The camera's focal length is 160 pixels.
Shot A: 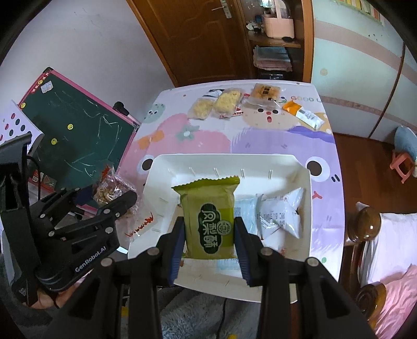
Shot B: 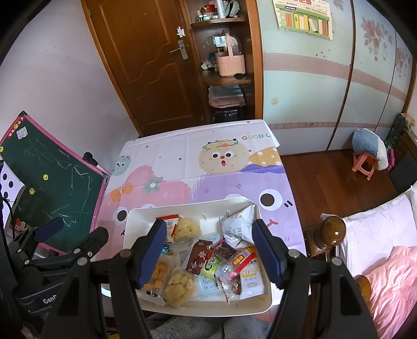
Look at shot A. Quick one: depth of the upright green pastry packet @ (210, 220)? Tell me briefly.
It's roughly 11.2 centimeters from the lens.
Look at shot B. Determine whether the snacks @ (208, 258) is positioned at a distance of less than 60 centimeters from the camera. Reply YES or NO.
YES
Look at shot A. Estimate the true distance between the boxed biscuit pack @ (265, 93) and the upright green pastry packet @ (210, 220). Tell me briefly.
roughly 42.8 centimeters
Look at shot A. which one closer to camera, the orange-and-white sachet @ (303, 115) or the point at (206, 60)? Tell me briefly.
The closer one is the orange-and-white sachet @ (303, 115).
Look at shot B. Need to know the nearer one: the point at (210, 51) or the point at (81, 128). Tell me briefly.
The point at (81, 128) sits closer.
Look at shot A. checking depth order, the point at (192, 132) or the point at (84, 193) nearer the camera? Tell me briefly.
It looks like the point at (84, 193) is nearer.
